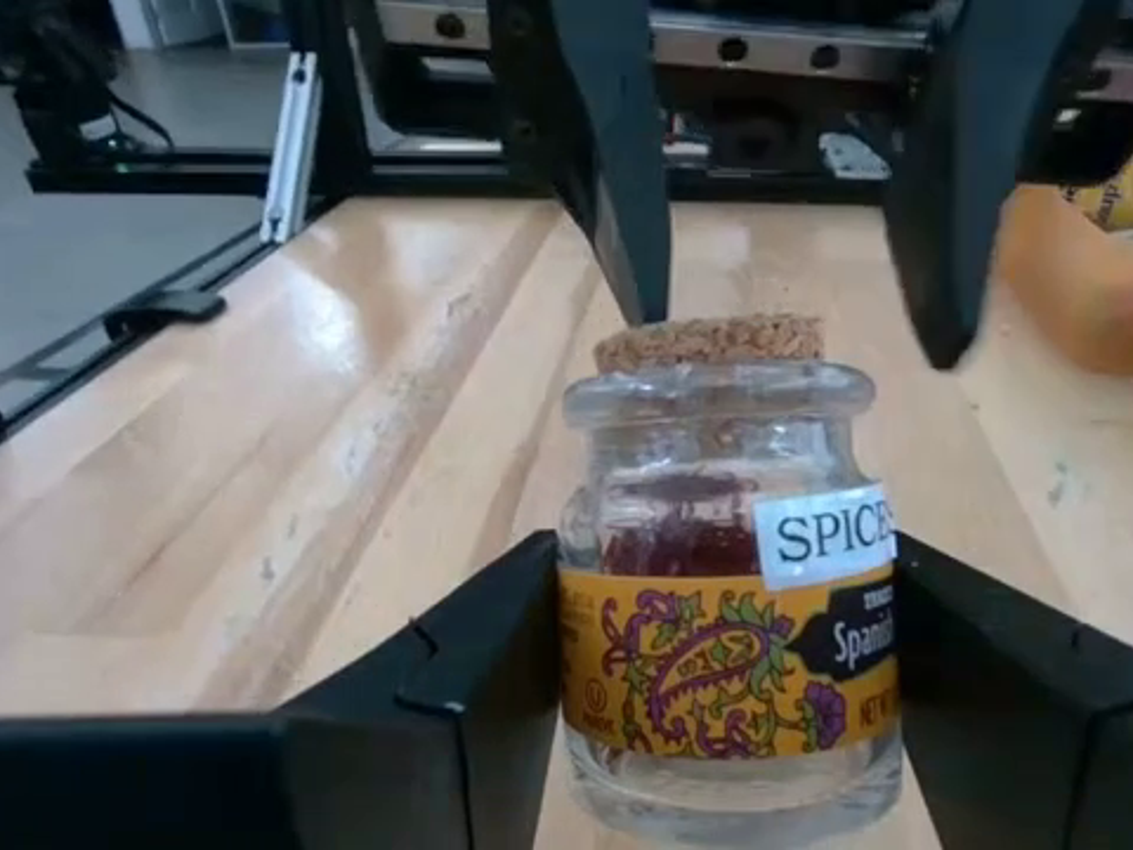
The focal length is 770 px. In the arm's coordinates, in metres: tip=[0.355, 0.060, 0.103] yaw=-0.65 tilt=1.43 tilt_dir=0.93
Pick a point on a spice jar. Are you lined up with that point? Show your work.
Spice jar: at (725, 600)
Where the gripper would land if lowered straight down: (715, 558)
Gap right in the picture ≈ -0.001 m
Gap up in the picture ≈ -0.026 m
Picture right, in the arm's axes = (cos(yaw), sin(yaw)) = (cos(-0.65), sin(-0.65)) = (0.796, -0.605)
Picture up, in the arm's axes = (-sin(yaw), cos(yaw)) = (0.605, 0.796)
Move = gap right · picture right + gap up · picture up = -0.001 · (0.796, -0.605) + (-0.026) · (0.605, 0.796) = (-0.017, -0.020) m
Goal = tip + move = (0.355, 0.060) + (-0.017, -0.020) = (0.338, 0.040) m
Length of the move = √((-0.017)² + (-0.020)²) = 0.026 m
Lined up (within 0.02 m)? 0.026 ≥ 0.02, so no
